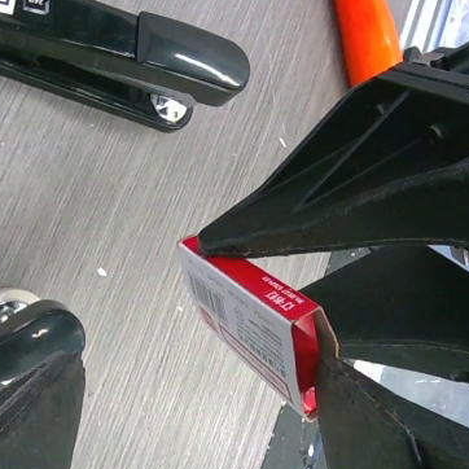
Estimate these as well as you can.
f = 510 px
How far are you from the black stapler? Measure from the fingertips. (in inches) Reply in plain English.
Right now, the black stapler is 6.3 inches from the gripper tips.
